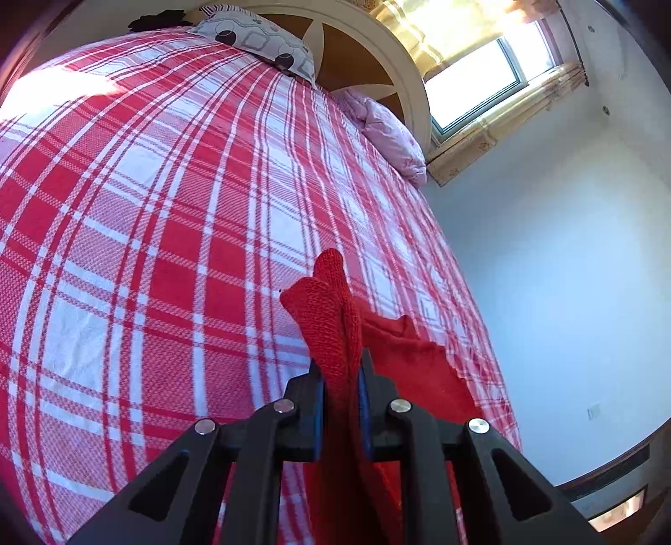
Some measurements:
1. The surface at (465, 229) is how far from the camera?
1.920 m.
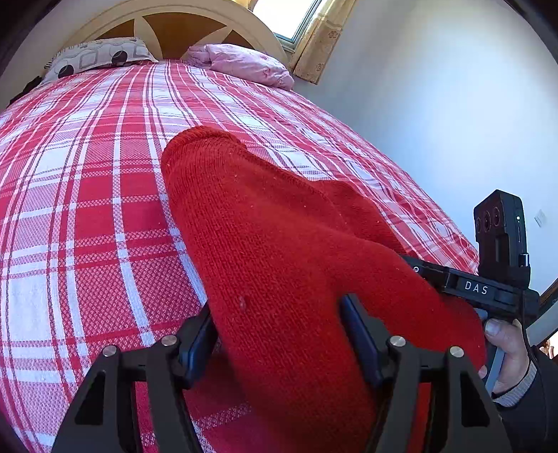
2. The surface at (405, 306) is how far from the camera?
0.108 m.
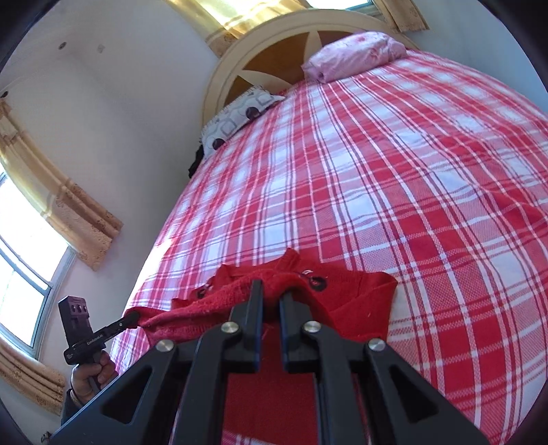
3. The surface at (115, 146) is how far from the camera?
1.421 m.
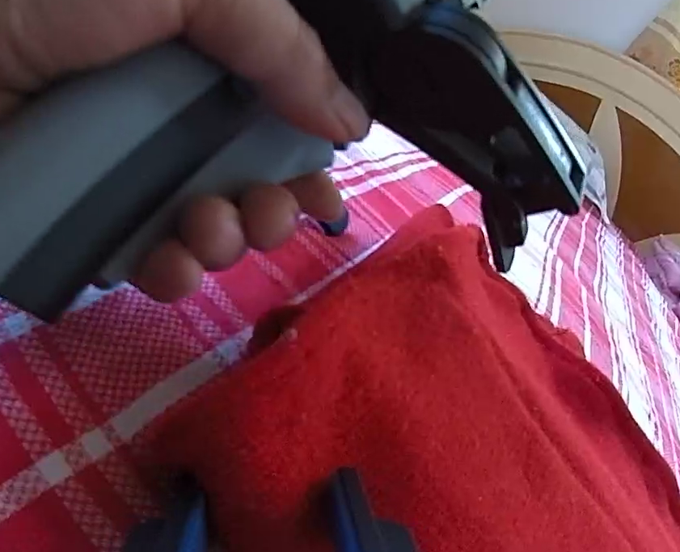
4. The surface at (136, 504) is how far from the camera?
0.101 m.
